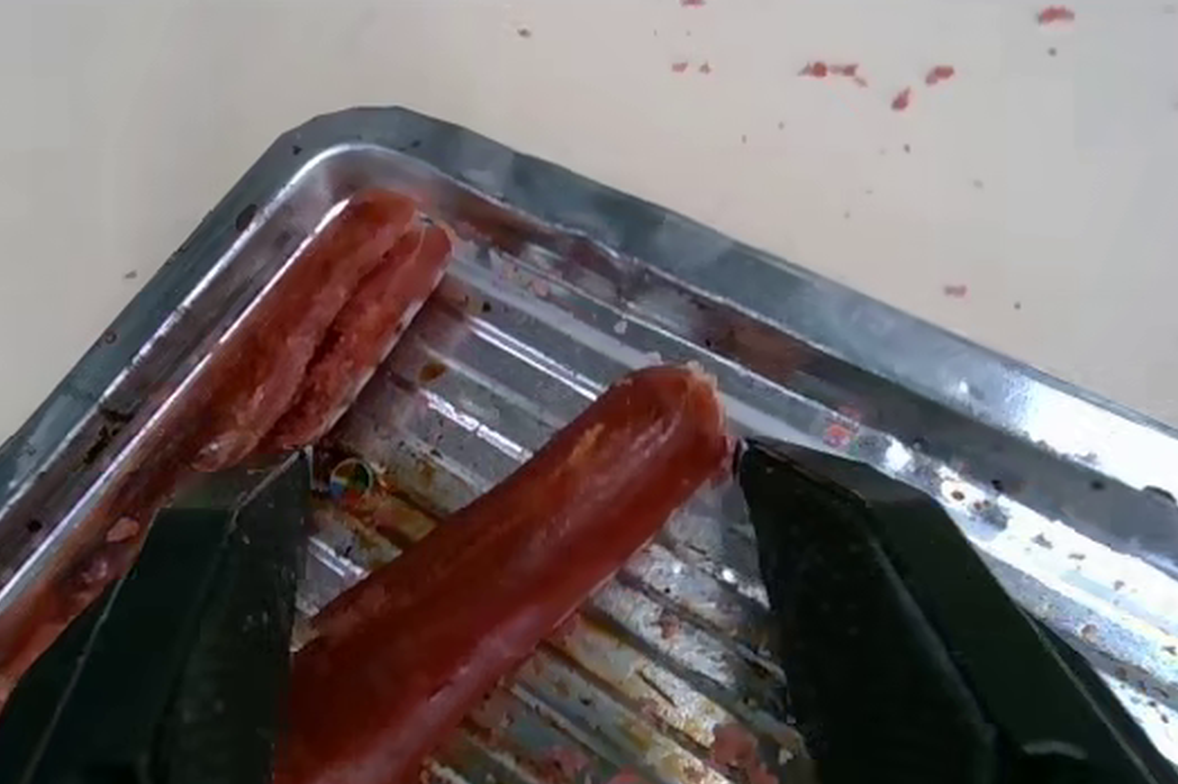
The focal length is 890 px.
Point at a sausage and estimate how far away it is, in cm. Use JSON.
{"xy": [405, 652], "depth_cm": 9.7}
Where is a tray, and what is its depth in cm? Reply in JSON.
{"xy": [576, 281], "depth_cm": 13.1}
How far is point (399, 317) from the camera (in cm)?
13.1
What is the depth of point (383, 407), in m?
0.126
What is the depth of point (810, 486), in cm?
9.0
